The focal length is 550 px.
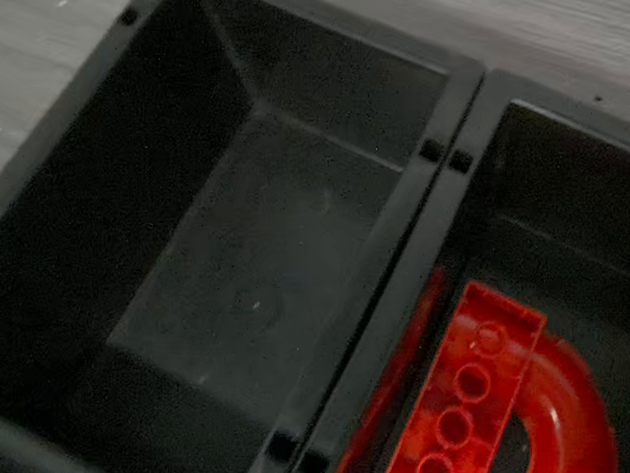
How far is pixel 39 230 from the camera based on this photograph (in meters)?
0.20

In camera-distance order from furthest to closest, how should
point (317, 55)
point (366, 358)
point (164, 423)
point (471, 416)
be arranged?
1. point (164, 423)
2. point (317, 55)
3. point (471, 416)
4. point (366, 358)

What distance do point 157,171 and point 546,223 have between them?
6.17 inches

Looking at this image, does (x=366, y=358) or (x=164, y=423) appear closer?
(x=366, y=358)

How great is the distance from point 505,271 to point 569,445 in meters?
0.07

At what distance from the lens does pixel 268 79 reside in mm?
249

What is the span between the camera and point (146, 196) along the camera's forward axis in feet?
0.78

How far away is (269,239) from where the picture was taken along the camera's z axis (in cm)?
25.2

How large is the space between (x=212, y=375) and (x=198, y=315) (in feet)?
0.08

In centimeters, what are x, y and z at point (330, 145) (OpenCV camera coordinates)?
(0.9, -3.9, 26.1)

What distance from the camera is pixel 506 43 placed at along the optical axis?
0.882ft

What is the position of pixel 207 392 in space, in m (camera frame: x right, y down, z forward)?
(-0.040, 0.059, 0.235)

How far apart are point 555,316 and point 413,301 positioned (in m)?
0.10

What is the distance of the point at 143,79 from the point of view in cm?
21.3

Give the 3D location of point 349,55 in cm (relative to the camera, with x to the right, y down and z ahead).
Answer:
(1.3, -5.8, 19.6)

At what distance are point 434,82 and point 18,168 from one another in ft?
0.42

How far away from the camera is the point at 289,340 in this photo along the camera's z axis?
235mm

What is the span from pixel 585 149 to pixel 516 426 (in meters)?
0.10

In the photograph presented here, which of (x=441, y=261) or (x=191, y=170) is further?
(x=191, y=170)

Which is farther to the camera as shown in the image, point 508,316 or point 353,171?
point 353,171

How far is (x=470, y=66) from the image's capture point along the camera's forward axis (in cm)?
17.1

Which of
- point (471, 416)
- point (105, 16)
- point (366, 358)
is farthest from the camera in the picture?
point (105, 16)

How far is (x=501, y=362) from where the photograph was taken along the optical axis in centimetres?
19.1
